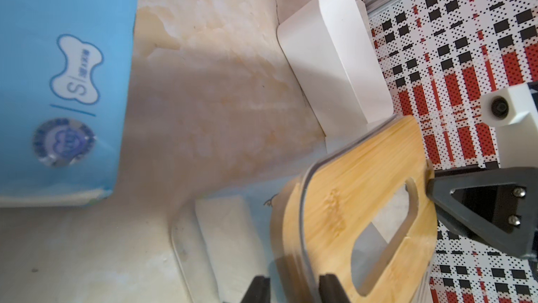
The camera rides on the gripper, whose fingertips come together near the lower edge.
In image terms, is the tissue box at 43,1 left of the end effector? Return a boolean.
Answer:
True
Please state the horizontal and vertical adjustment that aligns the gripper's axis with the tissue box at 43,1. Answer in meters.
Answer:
0.083 meters to the left, then 0.094 meters up
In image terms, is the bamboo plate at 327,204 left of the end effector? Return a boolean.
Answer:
False
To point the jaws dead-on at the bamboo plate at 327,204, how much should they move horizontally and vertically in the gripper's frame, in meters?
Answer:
0.015 meters to the right, then 0.022 meters up
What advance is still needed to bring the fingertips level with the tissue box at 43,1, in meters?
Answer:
0.030 meters
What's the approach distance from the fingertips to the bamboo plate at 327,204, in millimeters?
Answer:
22 millimeters
